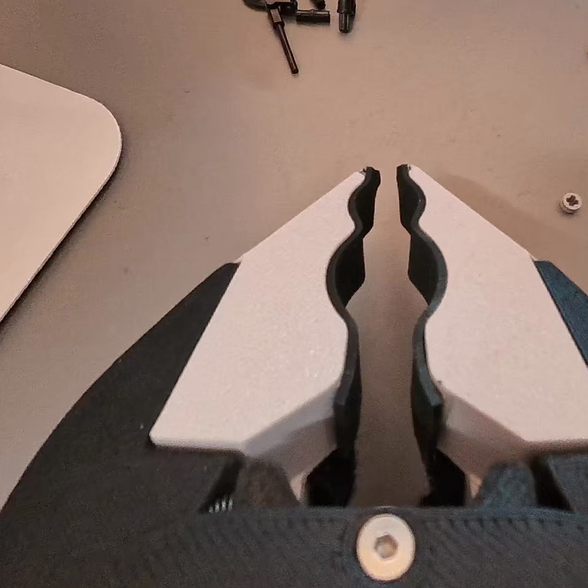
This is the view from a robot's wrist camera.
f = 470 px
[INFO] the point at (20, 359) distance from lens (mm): 184
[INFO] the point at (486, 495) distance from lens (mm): 57
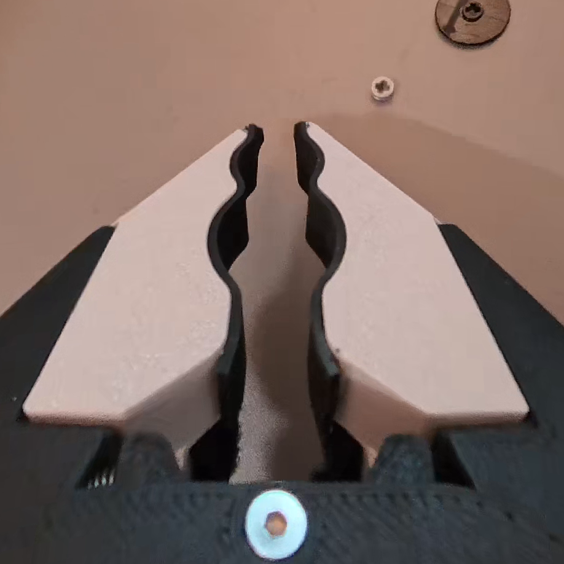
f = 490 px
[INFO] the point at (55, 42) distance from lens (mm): 183
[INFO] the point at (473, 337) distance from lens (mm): 76
